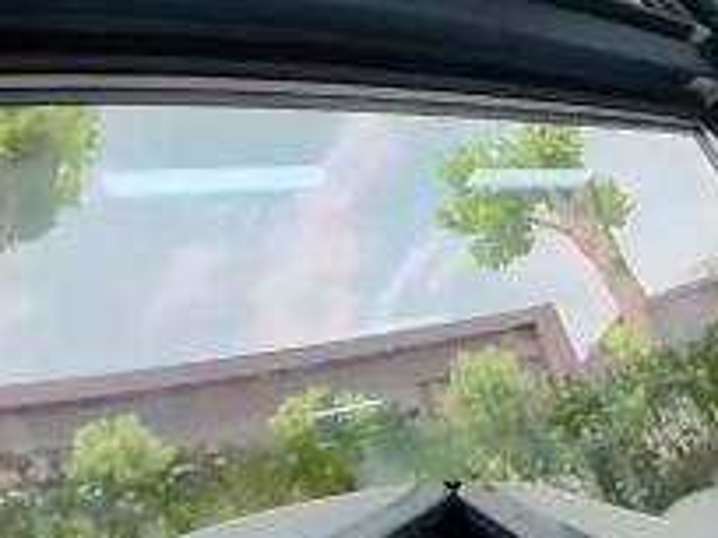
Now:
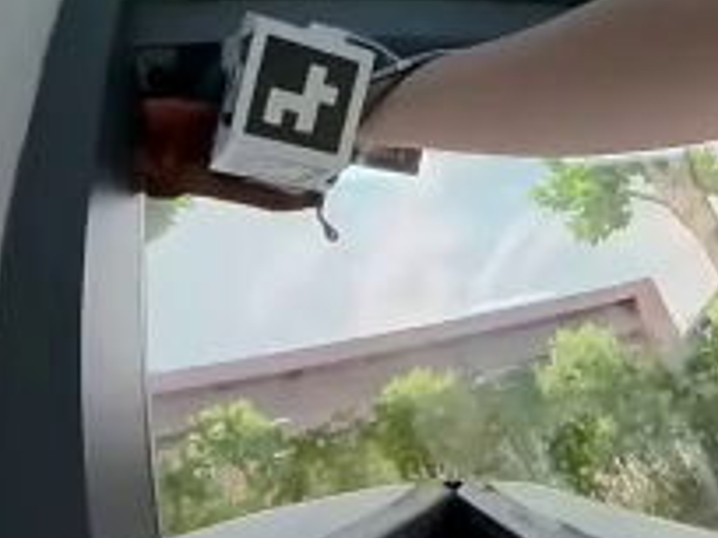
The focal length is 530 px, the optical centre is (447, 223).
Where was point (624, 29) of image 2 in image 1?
moved
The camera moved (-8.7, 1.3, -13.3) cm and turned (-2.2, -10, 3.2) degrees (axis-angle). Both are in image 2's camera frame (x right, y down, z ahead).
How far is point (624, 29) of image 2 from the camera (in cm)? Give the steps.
Match in image 1: it moved, so can't triangulate
Depth ≈ 25.8 cm
